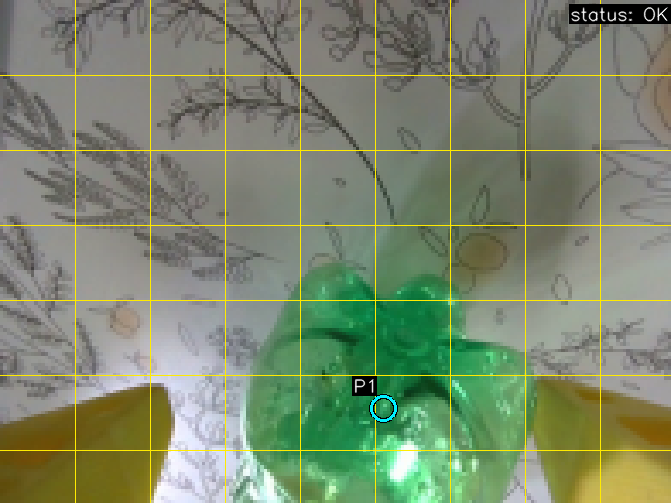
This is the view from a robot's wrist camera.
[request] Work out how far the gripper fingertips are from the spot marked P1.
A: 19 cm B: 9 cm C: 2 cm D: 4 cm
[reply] C: 2 cm
